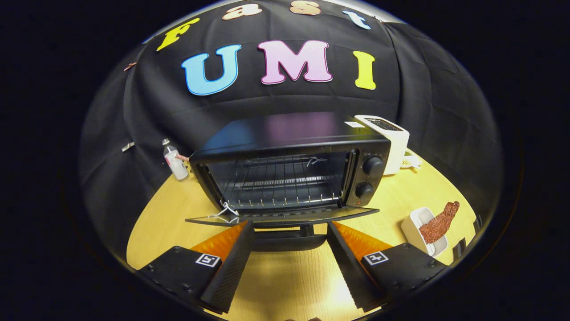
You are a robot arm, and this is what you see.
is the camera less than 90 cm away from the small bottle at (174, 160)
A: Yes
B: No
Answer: A
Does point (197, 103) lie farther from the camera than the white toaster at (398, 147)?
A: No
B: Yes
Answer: B
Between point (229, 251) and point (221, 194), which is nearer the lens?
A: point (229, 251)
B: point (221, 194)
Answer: A
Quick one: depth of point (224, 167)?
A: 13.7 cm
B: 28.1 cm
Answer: B
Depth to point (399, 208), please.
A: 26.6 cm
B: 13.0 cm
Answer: A
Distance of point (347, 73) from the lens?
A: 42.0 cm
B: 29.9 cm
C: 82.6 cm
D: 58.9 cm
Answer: D
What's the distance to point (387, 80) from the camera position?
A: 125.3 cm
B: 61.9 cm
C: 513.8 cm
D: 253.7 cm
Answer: B
